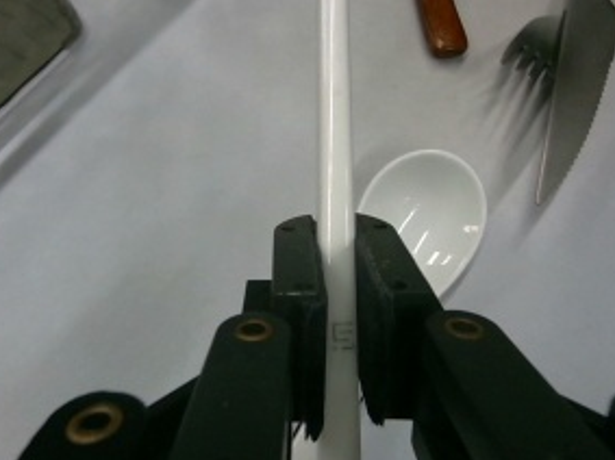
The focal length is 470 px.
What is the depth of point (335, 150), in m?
0.100
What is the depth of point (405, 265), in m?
0.084
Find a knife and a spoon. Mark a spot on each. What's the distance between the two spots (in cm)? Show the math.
Knife: at (594, 16), depth ≈ 19.1 cm
Spoon: at (424, 194), depth ≈ 16.4 cm
Offset in the image plane ≈ 10.8 cm
Depth offset = 19.1 - 16.4 = 2.7 cm
Straight-line distance = sqrt(offset in the image plane^2 + depth offset^2) = sqrt(10.8^2 + 2.7^2) = 11.1 cm
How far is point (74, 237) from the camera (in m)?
0.173
